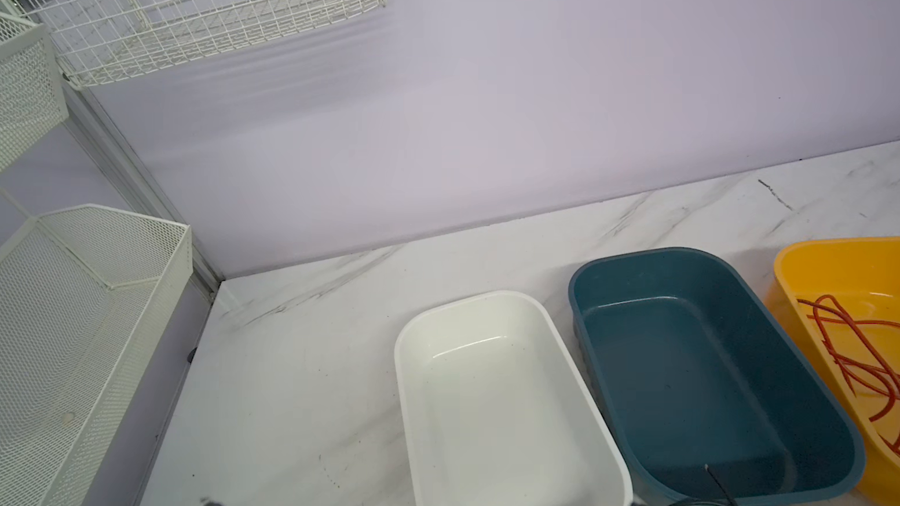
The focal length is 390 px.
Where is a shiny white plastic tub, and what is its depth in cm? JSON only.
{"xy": [520, 479], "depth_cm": 36.3}
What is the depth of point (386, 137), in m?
0.538
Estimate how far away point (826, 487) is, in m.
0.265
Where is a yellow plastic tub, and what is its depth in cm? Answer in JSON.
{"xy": [895, 293], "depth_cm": 40.4}
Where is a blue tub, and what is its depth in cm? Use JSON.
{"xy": [709, 392], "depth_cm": 38.2}
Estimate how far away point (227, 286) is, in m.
0.632
